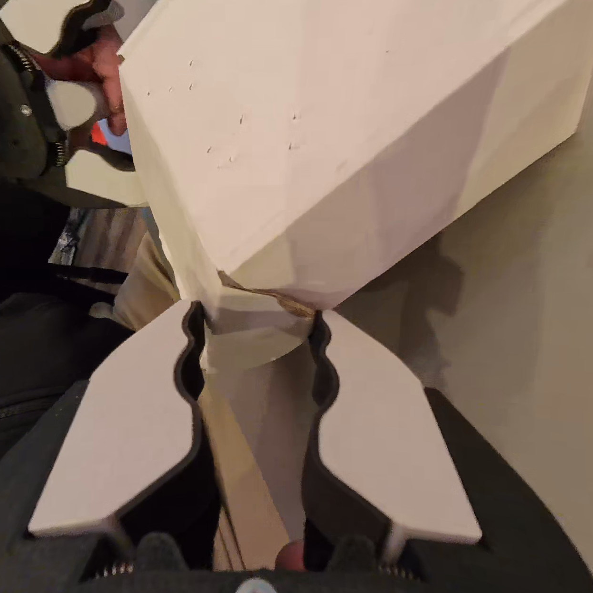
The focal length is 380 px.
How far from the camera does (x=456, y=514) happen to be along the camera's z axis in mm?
64

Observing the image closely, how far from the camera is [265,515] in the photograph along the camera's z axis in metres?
0.234

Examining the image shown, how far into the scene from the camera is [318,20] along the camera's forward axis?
4.82 inches

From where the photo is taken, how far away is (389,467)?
71mm

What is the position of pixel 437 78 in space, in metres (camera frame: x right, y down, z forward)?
(0.031, -0.048, 0.097)

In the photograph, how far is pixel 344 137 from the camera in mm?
101

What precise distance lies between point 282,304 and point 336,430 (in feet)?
0.153

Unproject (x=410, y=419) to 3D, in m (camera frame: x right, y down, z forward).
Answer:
(0.024, 0.027, 0.083)

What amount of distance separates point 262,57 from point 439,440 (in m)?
0.118

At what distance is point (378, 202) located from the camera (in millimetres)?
107

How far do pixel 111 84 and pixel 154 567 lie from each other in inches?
11.39

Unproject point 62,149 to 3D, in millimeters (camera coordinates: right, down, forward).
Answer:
(-149, -91, 239)

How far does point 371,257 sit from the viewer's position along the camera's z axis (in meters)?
0.121

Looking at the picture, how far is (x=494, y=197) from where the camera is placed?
5.78 inches

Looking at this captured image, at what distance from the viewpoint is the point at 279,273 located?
10.9 centimetres
